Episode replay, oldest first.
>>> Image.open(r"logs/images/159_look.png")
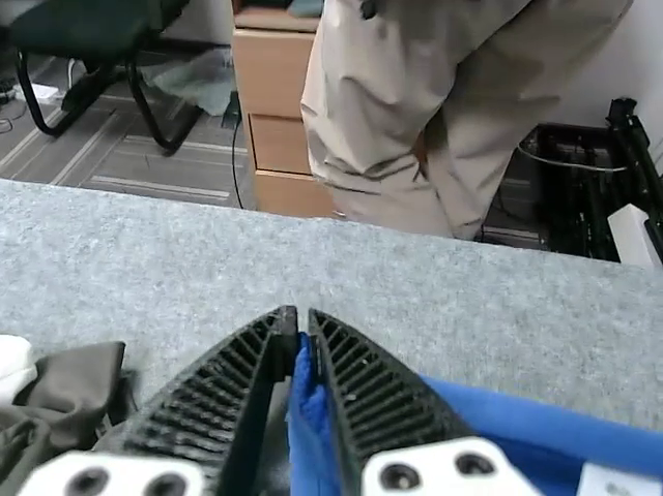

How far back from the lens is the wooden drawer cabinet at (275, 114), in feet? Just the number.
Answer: 3.7
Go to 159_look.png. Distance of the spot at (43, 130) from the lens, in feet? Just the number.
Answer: 5.3
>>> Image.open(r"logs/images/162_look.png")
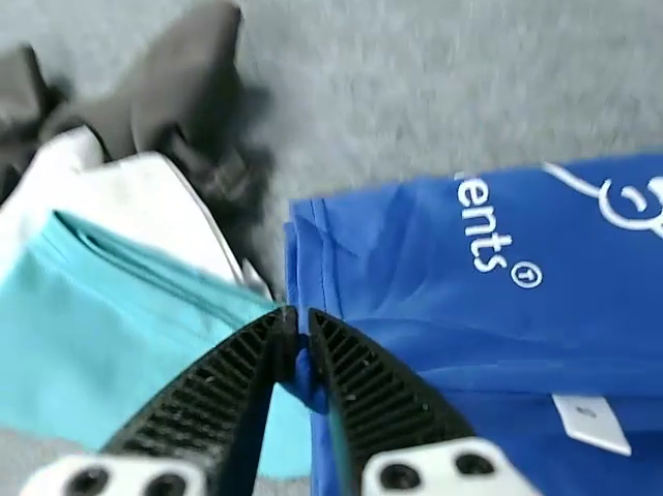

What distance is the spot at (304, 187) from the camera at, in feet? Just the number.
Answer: 0.8
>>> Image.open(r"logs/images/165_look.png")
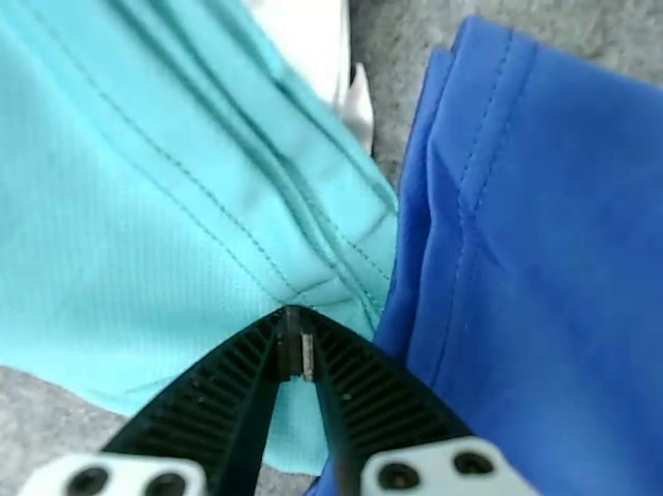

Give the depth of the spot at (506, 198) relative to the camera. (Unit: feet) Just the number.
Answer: 0.4
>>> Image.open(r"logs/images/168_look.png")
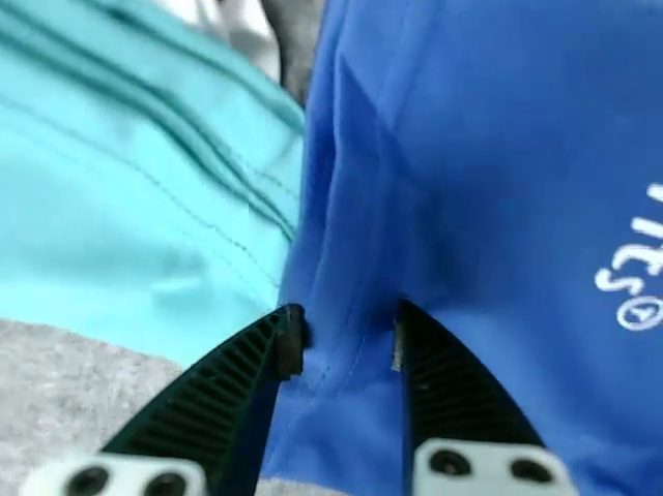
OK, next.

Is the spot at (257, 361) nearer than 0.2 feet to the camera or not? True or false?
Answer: False
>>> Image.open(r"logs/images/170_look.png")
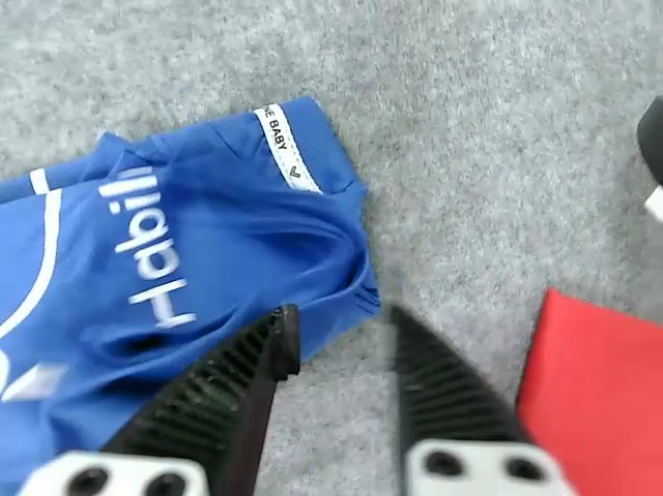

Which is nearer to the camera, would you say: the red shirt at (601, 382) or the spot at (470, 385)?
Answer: spot at (470, 385)
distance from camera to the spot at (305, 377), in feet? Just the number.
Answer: 0.7
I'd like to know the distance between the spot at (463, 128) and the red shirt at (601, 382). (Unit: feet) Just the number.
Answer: 0.5
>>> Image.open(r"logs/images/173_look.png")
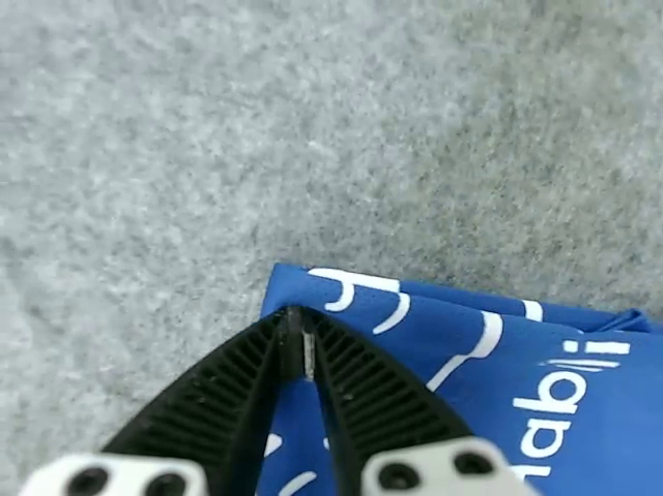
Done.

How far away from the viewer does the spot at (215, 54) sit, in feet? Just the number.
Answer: 0.4
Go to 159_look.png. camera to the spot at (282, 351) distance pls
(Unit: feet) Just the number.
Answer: 0.4
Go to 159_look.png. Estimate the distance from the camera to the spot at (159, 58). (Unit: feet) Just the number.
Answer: 6.2
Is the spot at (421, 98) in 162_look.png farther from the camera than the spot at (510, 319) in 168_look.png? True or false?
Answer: True
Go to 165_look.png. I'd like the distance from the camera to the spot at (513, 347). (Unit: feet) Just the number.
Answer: 0.4
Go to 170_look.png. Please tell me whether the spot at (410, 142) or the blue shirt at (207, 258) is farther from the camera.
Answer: spot at (410, 142)
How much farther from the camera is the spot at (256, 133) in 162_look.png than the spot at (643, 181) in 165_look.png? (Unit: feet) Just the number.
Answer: 0.5
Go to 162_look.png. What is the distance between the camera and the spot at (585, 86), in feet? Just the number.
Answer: 0.7
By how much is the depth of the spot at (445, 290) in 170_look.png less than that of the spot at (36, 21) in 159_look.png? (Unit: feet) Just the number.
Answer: 3.7
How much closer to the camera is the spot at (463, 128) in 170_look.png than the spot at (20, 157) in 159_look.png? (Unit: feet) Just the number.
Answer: 4.6
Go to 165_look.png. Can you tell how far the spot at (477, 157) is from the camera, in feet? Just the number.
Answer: 0.4
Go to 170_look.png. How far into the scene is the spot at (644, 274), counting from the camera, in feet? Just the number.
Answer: 0.8
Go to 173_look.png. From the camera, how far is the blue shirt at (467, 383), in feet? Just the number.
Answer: 0.4
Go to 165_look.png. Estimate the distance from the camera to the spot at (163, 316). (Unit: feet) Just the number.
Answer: 0.4
